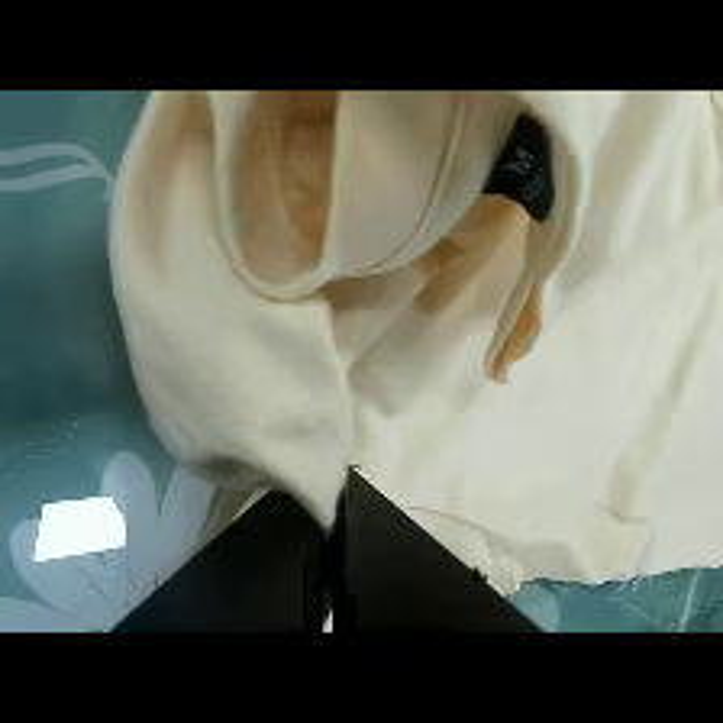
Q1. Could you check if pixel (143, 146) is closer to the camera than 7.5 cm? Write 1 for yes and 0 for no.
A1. 0

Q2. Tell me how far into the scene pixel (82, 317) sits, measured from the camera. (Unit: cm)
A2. 15.3 cm.

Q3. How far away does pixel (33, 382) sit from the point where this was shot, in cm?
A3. 15.1 cm.

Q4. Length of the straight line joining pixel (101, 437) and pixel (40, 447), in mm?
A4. 13 mm.

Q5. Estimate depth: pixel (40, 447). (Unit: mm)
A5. 157 mm.

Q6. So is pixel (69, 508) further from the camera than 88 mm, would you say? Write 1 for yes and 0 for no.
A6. 1

